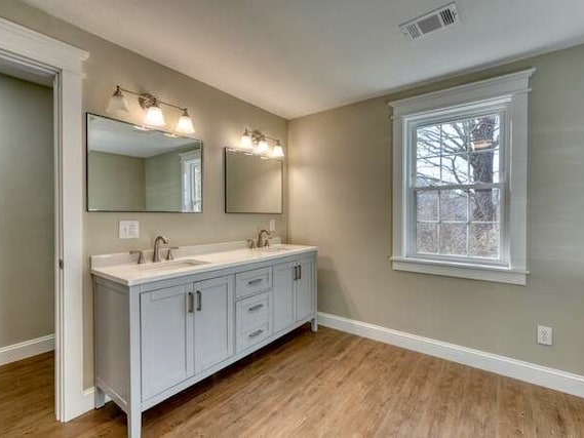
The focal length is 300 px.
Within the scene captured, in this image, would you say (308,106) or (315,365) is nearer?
(315,365)

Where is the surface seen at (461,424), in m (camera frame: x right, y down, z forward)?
(1.00, 1.20, 1.71)

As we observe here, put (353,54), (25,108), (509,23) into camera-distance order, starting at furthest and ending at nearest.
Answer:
1. (25,108)
2. (353,54)
3. (509,23)

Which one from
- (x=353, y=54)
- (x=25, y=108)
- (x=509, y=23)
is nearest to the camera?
(x=509, y=23)

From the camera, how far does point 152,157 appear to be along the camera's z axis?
228 centimetres

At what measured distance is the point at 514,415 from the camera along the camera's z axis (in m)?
1.77

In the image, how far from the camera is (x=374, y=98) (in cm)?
286

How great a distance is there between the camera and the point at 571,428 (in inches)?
65.3

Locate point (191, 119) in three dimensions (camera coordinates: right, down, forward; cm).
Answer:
(-82, -82, 248)

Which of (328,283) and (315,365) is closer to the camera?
(315,365)

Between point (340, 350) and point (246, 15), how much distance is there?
2641 mm

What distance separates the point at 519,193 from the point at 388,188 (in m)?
1.01

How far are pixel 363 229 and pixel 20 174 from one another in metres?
3.03

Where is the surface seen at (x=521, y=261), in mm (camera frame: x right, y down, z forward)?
(1689, 309, 2123)

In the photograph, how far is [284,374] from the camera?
2.28 meters

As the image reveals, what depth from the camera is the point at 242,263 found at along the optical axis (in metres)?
2.22

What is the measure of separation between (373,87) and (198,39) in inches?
59.3

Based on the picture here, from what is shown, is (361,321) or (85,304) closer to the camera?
(85,304)

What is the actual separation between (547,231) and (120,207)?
2975mm

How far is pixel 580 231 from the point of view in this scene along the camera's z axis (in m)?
1.93

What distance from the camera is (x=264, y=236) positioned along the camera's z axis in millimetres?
3174

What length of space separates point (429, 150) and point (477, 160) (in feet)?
1.33

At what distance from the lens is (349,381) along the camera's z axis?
2.19 meters
